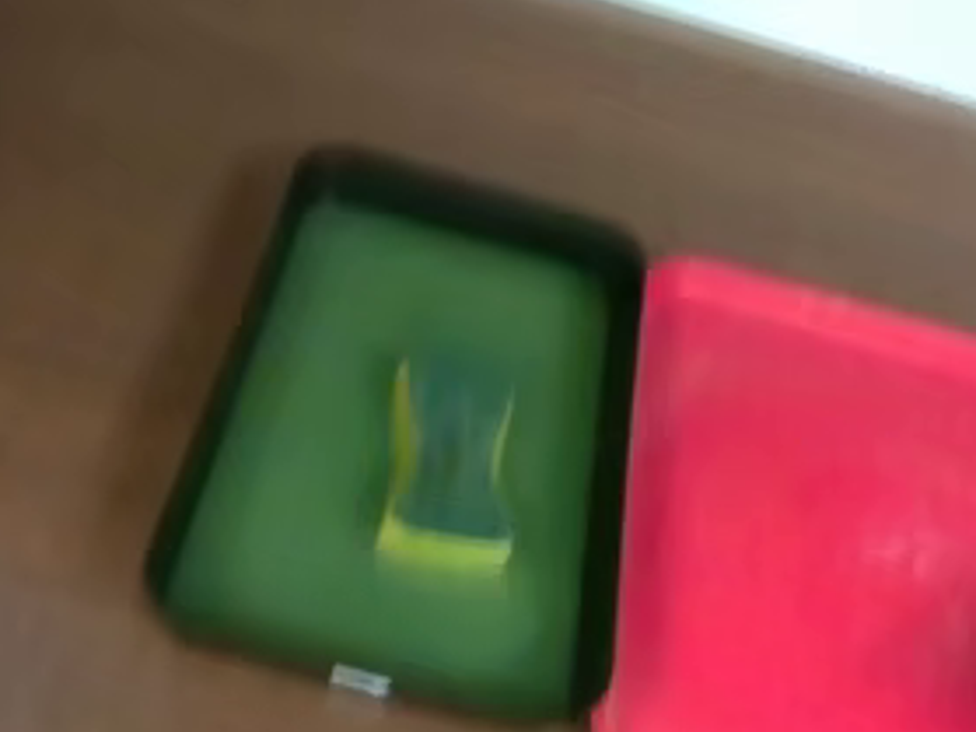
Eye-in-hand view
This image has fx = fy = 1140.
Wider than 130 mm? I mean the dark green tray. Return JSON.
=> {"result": true}
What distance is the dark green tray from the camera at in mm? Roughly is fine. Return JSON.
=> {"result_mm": 600}
